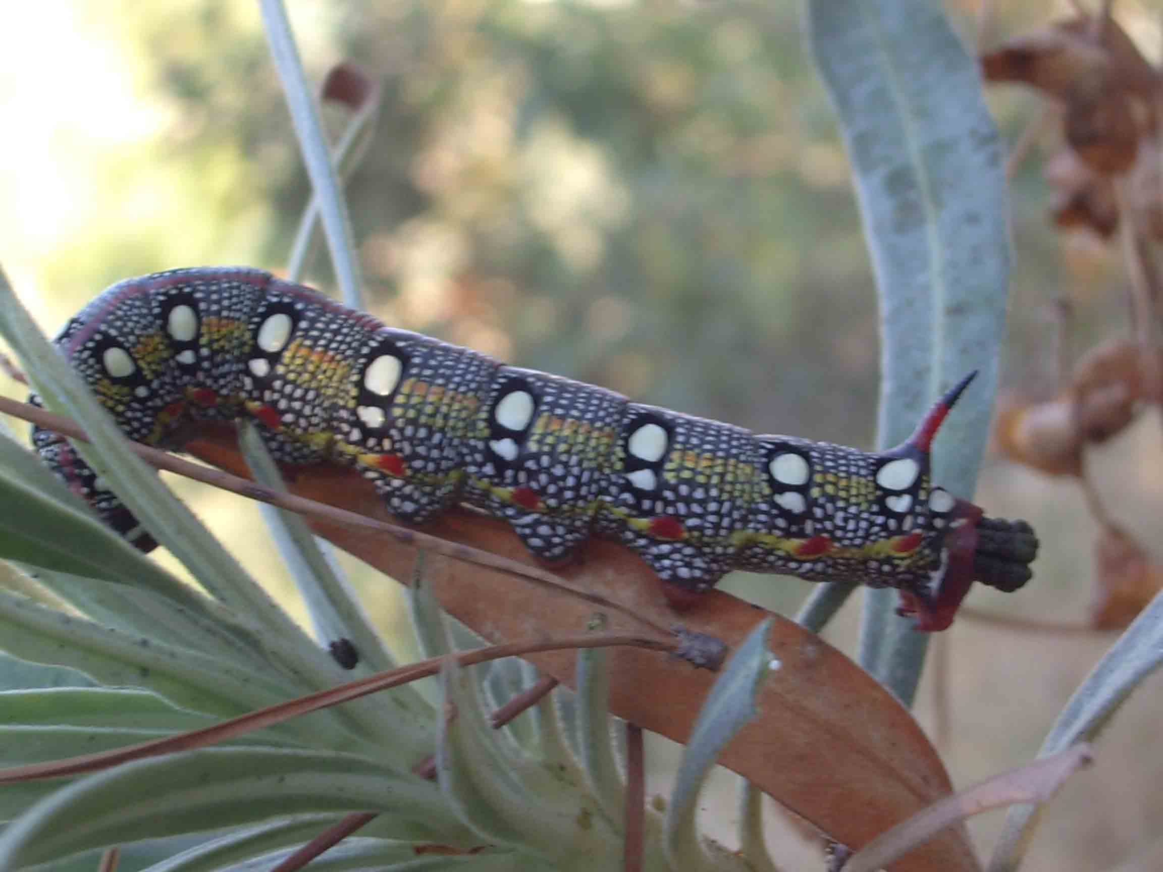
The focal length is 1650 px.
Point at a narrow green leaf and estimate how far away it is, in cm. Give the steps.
Location: (315, 567)
Edge pixels: (241, 428), (373, 670)
Apparent size = sqrt((373 - 241)**2 + (670 - 428)**2) = 276 px
Physical size ~ 1.9 cm
Depth = focal length * physical size / apparent size = 1650 * 1.9 / 276 = 11.4 cm
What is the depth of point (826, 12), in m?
0.145
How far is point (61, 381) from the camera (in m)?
0.100
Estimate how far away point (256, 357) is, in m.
0.134
